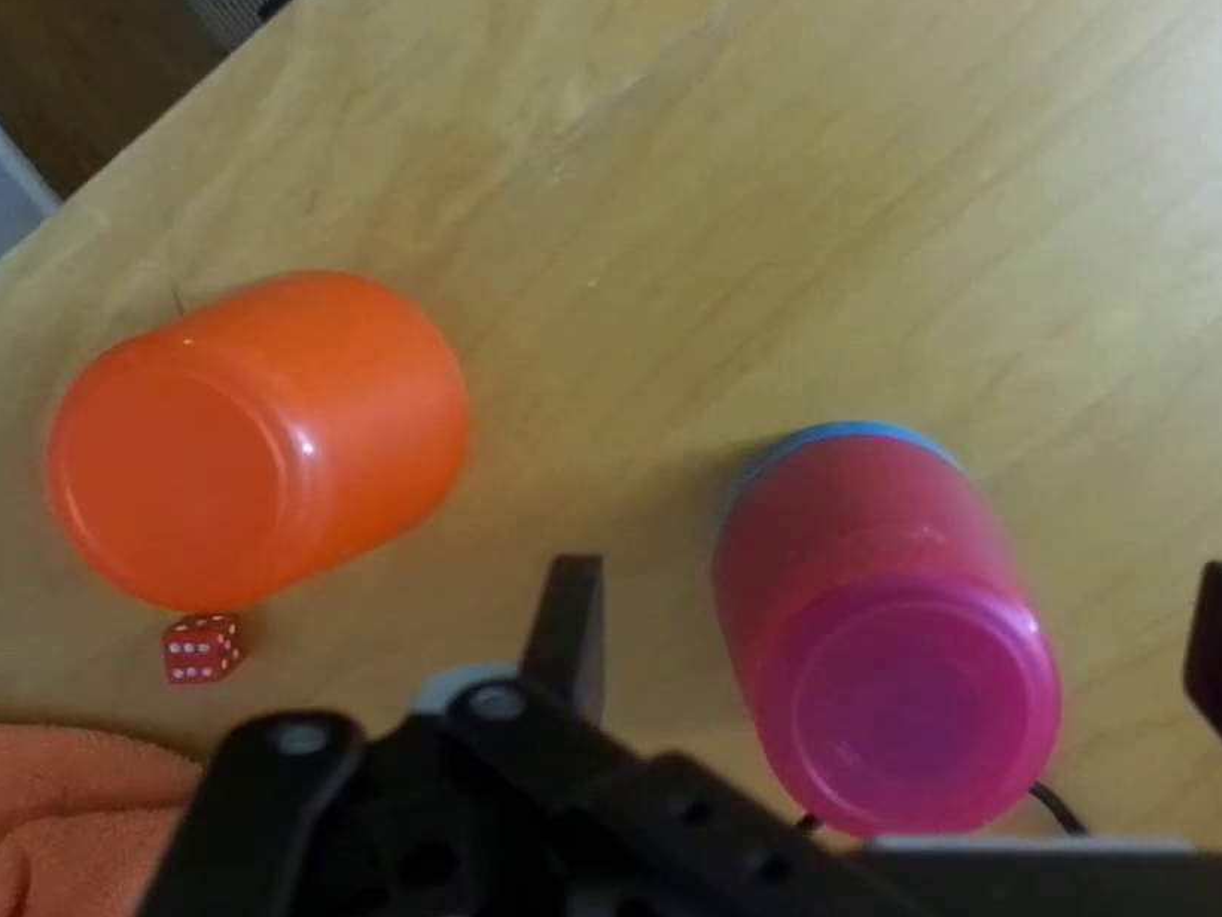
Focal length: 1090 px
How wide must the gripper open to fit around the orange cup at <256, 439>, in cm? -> I'd put it at 5.8 centimetres.
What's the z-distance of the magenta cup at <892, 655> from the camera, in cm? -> The camera is 19.7 centimetres from the magenta cup at <892, 655>.
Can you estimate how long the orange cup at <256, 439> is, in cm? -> I'd guess 10.1 centimetres.
